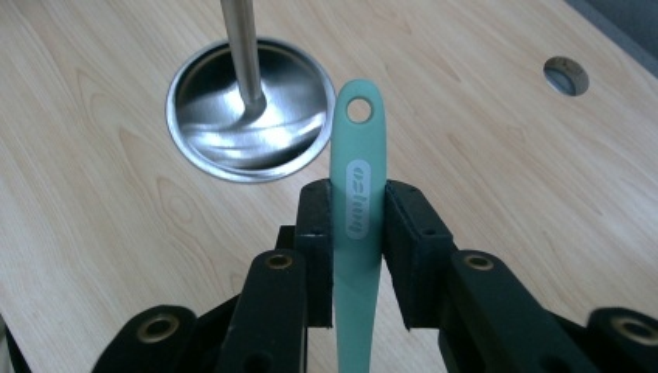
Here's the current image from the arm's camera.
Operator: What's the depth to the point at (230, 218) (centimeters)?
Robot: Around 26.4 cm
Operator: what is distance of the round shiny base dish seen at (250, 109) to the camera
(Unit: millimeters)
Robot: Around 294 mm
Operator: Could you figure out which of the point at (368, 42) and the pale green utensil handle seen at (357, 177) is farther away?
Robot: The point at (368, 42)
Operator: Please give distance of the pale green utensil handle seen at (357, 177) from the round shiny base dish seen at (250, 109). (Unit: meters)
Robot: Around 0.222 m
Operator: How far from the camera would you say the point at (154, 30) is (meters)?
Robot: Around 0.313 m
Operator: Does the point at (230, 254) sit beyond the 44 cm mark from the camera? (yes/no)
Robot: No
